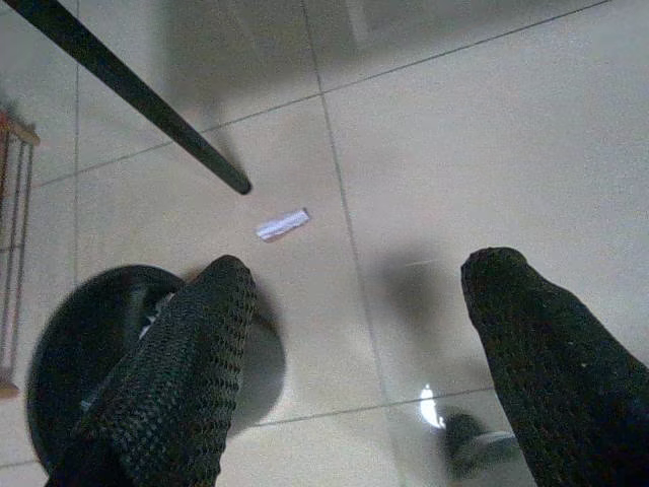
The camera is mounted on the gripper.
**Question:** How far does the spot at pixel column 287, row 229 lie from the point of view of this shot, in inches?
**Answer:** Around 27 inches

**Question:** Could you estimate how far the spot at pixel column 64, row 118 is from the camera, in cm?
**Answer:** Around 90 centimeters

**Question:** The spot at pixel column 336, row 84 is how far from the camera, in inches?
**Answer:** Around 29 inches

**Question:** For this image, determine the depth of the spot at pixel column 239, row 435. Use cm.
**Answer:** Around 65 centimeters

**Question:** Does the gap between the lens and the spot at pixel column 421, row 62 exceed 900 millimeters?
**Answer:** No

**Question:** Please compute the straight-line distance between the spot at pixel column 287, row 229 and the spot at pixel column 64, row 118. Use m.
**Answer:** Around 0.61 meters

